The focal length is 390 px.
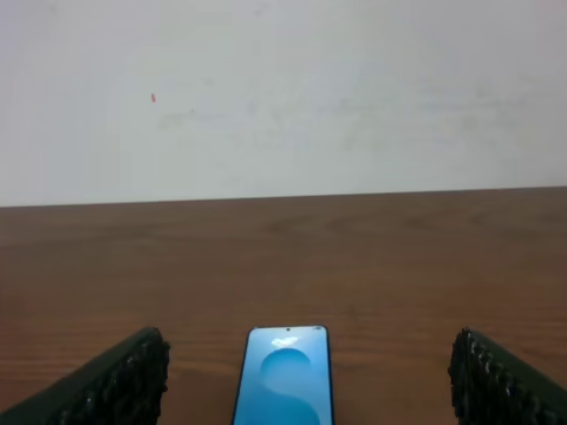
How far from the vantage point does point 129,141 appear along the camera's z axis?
600 mm

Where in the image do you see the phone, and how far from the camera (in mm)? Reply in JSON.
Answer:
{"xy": [285, 378], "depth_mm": 310}

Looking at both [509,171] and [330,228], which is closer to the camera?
[330,228]

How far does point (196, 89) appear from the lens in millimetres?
561

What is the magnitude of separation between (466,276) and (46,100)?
61.5 cm

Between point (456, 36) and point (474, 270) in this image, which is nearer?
point (474, 270)

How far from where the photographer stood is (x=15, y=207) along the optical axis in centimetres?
65.9

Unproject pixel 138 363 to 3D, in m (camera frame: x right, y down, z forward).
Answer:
(-0.031, 0.032, 0.084)

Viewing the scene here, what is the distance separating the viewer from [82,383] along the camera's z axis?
68 mm

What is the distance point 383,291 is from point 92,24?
0.51 metres

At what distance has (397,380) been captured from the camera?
0.31 metres

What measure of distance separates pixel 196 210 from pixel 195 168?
2.66 inches

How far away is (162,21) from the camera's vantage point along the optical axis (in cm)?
52.4

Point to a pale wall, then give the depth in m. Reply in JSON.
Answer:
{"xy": [310, 96], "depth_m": 0.561}

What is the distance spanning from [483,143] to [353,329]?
0.40 m

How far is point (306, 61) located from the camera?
1.771ft

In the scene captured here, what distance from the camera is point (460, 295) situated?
392 mm

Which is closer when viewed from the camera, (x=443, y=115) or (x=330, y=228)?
(x=330, y=228)

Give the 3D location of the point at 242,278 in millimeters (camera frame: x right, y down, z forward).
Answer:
(-46, 76, 448)
